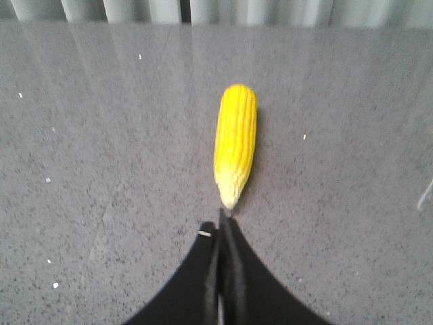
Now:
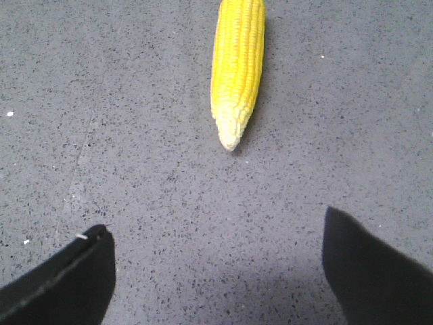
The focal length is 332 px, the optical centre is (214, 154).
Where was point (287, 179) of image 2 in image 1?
[278, 233]
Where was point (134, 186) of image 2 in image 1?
[149, 239]
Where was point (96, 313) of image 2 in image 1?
on the gripper
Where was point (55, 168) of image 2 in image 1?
[83, 224]
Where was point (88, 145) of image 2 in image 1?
[112, 205]
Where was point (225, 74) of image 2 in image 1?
[226, 148]
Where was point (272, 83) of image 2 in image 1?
[264, 157]
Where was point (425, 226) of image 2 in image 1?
[396, 274]
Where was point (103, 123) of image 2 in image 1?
[125, 188]
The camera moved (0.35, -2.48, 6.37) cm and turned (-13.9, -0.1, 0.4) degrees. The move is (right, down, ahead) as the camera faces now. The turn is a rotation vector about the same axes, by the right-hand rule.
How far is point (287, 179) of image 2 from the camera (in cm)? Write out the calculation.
Same point in image 1: (278, 233)
Lens distortion: small
Corrected for the turn = (278, 233) rotated by (13.9, 0.1, -0.4) degrees = (277, 151)
Parallax in y = 151 - 179 = -28 px
Pixels from centre = 151 - 154 = -3 px
Depth = (focal length × move down - pixels from centre × move ahead) / parallax = (332 × (-2.48) - (-3) × 6.37) / (-28) = (-823.36 - (-19.11)) / (-28) = -804.25 / (-28) = 28.7 cm
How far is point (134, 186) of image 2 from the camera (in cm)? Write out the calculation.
Same point in image 1: (149, 239)
Lens distortion: small
Corrected for the turn = (149, 239) rotated by (13.9, 0.1, -0.4) degrees = (152, 157)
Parallax in y = 157 - 186 = -29 px
Pixels from centre = 157 - 154 = 3 px
Depth = (focal length × move down - pixels from centre × move ahead) / parallax = (332 × (-2.48) - 3 × 6.37) / (-29) = (-823.36 - 19.11) / (-29) = -842.47 / (-29) = 29.1 cm
